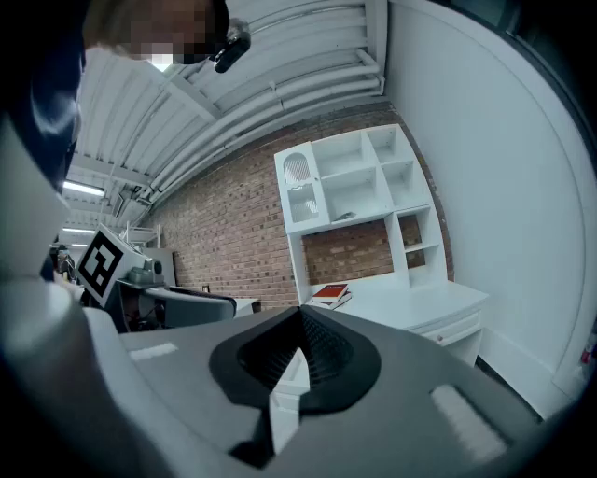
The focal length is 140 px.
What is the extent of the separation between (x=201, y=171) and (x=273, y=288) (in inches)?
79.07

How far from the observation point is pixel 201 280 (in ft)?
5.33

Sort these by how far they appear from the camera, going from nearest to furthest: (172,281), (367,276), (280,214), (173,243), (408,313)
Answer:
(408,313), (367,276), (280,214), (172,281), (173,243)

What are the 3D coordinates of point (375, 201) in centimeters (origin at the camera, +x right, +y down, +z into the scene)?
(58.7, -27.4, 101.4)

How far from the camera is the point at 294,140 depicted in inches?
52.61

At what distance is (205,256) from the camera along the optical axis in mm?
1614

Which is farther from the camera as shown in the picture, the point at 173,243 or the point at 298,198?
the point at 173,243

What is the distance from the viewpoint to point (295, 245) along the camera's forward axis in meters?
1.03

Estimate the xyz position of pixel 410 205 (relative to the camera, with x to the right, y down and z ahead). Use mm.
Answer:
(691, -190, 742)

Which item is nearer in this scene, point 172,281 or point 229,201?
point 229,201

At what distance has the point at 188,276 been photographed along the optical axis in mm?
1721

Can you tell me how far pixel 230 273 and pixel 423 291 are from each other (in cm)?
171.8

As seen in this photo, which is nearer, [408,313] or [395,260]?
[408,313]

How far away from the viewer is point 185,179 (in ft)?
6.12

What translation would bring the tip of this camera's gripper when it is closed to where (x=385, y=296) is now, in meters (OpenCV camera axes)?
(0.534, 0.320, 0.650)

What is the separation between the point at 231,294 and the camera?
57.18 inches

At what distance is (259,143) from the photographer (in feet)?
4.83

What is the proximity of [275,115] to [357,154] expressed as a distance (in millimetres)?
1006

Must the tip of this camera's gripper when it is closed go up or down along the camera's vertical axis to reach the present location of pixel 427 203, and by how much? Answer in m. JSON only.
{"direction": "up", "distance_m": 0.258}

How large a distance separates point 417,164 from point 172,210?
3.33m

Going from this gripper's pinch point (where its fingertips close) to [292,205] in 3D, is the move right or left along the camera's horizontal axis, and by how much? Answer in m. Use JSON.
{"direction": "left", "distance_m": 0.049}

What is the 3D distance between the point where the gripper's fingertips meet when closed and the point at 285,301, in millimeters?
1286

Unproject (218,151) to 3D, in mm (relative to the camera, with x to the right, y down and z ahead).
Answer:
(-1021, -1055, 1464)

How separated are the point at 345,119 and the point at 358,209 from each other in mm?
1011

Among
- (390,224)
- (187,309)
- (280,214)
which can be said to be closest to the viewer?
(187,309)

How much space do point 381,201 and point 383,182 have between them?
0.490ft

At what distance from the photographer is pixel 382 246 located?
1051 mm
